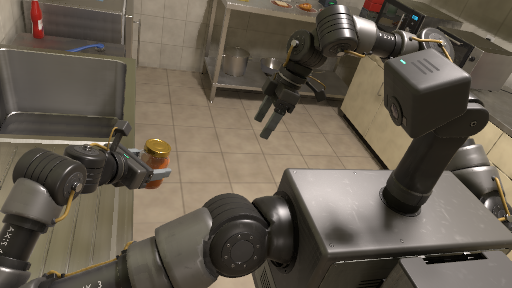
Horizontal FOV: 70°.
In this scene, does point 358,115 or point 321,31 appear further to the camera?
point 358,115

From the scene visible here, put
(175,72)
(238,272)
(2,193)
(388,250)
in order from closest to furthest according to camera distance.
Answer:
(388,250) → (238,272) → (2,193) → (175,72)

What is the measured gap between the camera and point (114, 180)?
0.714 m

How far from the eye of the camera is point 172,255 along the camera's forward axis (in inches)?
19.41

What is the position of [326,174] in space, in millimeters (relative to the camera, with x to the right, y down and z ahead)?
(117, 50, 599)

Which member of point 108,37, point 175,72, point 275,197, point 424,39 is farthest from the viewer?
point 175,72

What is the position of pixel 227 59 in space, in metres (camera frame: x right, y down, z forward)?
(-0.258, -0.766, 3.286)

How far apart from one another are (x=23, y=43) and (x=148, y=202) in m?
1.064

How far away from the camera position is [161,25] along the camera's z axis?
3.360 metres

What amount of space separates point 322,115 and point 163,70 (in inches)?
64.10

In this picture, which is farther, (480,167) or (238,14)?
(238,14)

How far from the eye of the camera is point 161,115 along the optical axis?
9.583ft

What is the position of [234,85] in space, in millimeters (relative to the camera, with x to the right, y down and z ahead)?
(-190, -518, 3210)

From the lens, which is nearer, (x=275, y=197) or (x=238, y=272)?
(x=238, y=272)

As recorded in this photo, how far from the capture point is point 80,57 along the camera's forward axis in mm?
1509

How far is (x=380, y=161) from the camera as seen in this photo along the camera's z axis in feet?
10.087

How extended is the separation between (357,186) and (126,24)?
6.680ft

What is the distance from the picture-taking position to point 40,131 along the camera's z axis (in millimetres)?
1500

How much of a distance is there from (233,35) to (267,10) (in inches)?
31.79

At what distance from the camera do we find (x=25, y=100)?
1.551 m

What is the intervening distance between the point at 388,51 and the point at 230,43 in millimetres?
3012

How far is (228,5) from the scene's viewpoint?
9.012ft

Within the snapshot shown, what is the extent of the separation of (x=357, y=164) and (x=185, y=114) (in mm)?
1484
